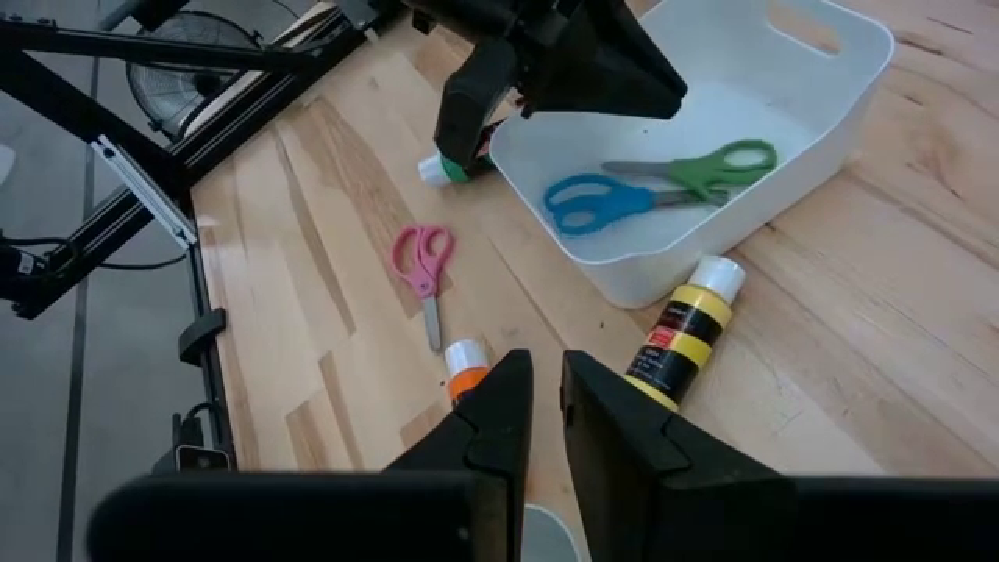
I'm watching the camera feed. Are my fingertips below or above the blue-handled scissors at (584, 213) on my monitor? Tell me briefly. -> In the image, the fingertips are below the blue-handled scissors at (584, 213).
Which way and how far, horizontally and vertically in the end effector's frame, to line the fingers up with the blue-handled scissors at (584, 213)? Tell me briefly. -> Shift 5.0 cm to the right and 2.5 cm down.
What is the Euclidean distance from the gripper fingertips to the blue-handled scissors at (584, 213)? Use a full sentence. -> The distance separating the blue-handled scissors at (584, 213) from the fingertips is 27.5 cm.
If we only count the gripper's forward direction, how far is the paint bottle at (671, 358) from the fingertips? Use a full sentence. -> Counting only the direction the gripper points, the paint bottle at (671, 358) is ahead of the jaw tips by 14.6 cm.
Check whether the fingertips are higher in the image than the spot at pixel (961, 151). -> No.
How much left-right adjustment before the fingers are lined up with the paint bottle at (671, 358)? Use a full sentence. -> Lining my fingers up with the paint bottle at (671, 358) takes a sideways move of 8.2 cm to the right.
